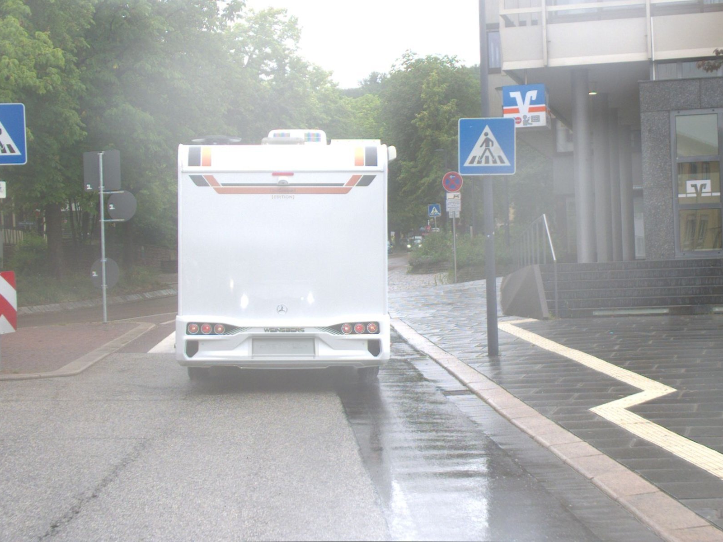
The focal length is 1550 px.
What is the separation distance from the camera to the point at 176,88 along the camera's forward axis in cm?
4231

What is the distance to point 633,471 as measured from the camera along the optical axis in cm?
1020

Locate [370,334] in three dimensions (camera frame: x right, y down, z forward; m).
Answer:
(0.09, 0.63, 15.52)

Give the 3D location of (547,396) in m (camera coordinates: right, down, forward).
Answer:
(1.83, 1.23, 15.22)

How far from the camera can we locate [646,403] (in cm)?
1416

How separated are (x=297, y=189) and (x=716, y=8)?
2439 cm

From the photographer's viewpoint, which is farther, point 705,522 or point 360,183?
point 360,183

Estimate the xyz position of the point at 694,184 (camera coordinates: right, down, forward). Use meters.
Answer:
(7.07, -1.83, 32.87)

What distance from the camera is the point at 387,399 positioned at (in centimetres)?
1587

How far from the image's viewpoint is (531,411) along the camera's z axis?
46.1ft

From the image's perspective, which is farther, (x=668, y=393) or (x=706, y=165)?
(x=706, y=165)

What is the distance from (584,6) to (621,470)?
93.0 feet

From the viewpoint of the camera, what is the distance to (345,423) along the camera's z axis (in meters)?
13.6

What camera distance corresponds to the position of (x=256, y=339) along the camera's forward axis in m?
15.8

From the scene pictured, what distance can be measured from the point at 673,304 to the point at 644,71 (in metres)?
14.5

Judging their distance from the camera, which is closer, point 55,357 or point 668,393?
point 668,393

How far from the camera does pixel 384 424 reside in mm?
15903

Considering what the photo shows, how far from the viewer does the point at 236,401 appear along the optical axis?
1557cm

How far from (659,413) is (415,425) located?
3088 mm

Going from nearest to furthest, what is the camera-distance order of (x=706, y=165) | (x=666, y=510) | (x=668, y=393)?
(x=666, y=510) → (x=668, y=393) → (x=706, y=165)

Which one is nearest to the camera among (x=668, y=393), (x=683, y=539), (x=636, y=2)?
(x=683, y=539)

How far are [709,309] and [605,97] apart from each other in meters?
19.1

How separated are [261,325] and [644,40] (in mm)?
23396
